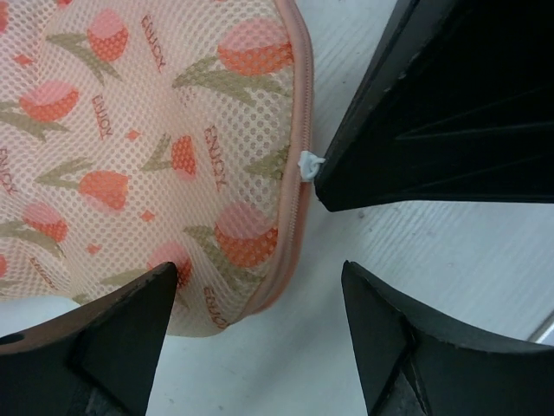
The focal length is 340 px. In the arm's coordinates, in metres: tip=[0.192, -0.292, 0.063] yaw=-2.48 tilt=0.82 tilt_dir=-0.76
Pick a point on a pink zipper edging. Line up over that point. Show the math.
Pink zipper edging: pixel (295, 192)
Where the gripper would land: (263, 266)
Gap right in the image ≈ 0.017 m
Gap up in the image ≈ 0.032 m
Image right, in the arm's axes = (cos(yaw), sin(yaw)) = (cos(-2.48), sin(-2.48)) = (-0.789, -0.614)
Image up, in the arm's axes = (-sin(yaw), cos(yaw)) = (0.614, -0.789)
Move = gap right × image right + gap up × image up = 0.017 × (-0.789, -0.614) + 0.032 × (0.614, -0.789) = (0.006, -0.036) m
New position = tip + move = (0.192, -0.292) + (0.006, -0.036) = (0.198, -0.328) m
Length of the move = √(0.006² + (-0.036)²) = 0.036 m
Lined up to begin with (within 0.02 m)? 0.036 ≥ 0.02, so no
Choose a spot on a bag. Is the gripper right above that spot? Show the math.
Bag: pixel (157, 117)
Where the gripper would land: (263, 266)
Gap right in the image ≈ -0.046 m
Gap up in the image ≈ 0.065 m
Image right, in the arm's axes = (cos(yaw), sin(yaw)) = (cos(-2.48), sin(-2.48)) = (-0.789, -0.614)
Image up, in the arm's axes = (-sin(yaw), cos(yaw)) = (0.614, -0.789)
Move = gap right × image right + gap up × image up = -0.046 × (-0.789, -0.614) + 0.065 × (0.614, -0.789) = (0.076, -0.023) m
New position = tip + move = (0.192, -0.292) + (0.076, -0.023) = (0.268, -0.315) m
Length of the move = √(0.076² + (-0.023)²) = 0.079 m
Lined up (within 0.02 m)? 0.079 ≥ 0.02, so no
